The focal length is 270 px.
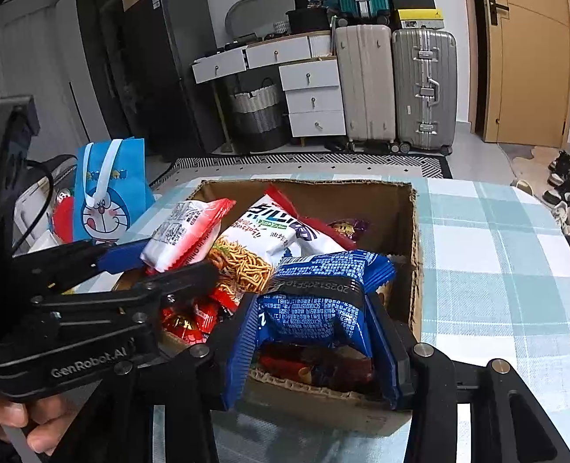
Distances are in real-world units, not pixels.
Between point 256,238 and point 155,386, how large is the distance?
0.117m

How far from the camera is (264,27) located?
1650mm

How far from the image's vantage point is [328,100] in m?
1.555

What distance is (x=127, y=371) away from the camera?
6.5 cm

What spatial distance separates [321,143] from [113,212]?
1.623 metres

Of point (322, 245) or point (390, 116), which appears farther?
point (390, 116)

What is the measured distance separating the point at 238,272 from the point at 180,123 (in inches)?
86.30

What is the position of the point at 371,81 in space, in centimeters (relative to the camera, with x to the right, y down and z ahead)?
(48.8, -88.9, 135.4)

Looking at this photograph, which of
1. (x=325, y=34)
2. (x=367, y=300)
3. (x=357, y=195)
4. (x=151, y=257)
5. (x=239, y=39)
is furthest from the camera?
(x=239, y=39)

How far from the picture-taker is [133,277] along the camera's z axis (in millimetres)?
190

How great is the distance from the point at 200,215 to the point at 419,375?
0.528 ft

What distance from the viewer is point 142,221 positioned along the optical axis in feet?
1.805

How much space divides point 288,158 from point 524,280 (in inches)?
68.04

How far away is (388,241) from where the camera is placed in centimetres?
22.8

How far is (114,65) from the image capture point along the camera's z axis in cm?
189.2

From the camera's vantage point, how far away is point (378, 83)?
1345mm

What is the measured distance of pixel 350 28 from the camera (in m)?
1.183

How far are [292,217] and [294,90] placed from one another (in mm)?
1661

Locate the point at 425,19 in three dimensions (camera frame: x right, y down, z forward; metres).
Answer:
(0.785, -1.274, 1.057)

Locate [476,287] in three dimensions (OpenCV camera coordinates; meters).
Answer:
(0.198, 0.059, 0.225)

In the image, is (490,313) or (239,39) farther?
(239,39)

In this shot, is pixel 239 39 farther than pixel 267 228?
Yes

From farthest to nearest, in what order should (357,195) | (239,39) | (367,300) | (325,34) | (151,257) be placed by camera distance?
1. (239,39)
2. (325,34)
3. (357,195)
4. (151,257)
5. (367,300)
